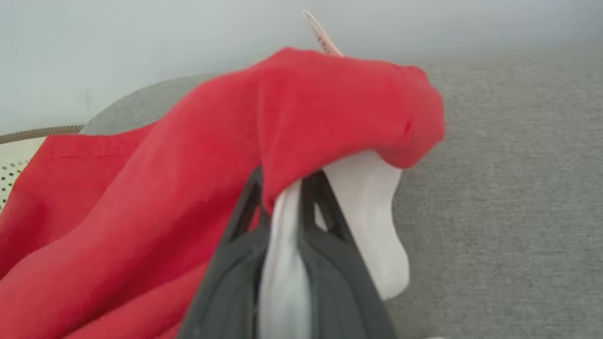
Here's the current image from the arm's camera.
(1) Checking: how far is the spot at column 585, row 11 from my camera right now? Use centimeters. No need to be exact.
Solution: About 35 centimeters.
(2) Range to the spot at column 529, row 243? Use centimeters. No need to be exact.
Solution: About 18 centimeters.
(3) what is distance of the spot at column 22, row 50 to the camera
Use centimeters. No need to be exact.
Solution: About 41 centimeters.
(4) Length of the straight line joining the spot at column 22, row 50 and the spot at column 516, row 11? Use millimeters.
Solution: About 475 millimeters.
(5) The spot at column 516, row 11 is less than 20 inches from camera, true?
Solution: Yep.
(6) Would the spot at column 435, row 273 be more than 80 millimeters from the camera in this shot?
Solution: Yep.
